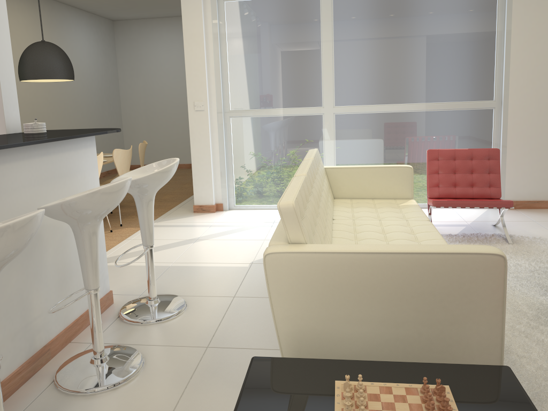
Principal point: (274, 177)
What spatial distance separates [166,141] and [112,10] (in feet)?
9.25

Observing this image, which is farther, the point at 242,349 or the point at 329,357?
the point at 242,349

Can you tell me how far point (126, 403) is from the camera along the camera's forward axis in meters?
2.20

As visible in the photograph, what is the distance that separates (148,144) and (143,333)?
26.1ft

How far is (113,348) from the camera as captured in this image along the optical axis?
263 centimetres

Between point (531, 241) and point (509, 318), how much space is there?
1732mm

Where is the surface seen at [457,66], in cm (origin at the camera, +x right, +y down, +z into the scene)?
(213, -129, 550)

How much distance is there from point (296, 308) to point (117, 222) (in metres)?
4.19

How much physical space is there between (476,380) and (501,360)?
443mm

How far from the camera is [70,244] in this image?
2.84m

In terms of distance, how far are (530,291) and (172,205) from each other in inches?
181

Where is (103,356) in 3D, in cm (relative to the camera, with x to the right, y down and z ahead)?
(-89, 93, 247)

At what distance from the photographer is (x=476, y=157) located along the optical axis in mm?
4761

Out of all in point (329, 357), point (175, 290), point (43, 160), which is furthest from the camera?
point (175, 290)

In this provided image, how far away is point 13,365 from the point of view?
233 cm

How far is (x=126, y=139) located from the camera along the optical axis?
34.3 ft

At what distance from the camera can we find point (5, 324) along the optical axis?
228 centimetres

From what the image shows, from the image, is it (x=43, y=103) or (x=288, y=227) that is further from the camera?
(x=43, y=103)

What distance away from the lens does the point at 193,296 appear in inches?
134

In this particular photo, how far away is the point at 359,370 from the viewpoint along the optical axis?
1653 millimetres

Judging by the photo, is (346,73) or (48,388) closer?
(48,388)

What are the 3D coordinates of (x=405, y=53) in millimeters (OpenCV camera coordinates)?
(1539, -1456, 5550)

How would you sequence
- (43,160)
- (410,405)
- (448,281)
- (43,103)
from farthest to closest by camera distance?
(43,103) > (43,160) > (448,281) > (410,405)
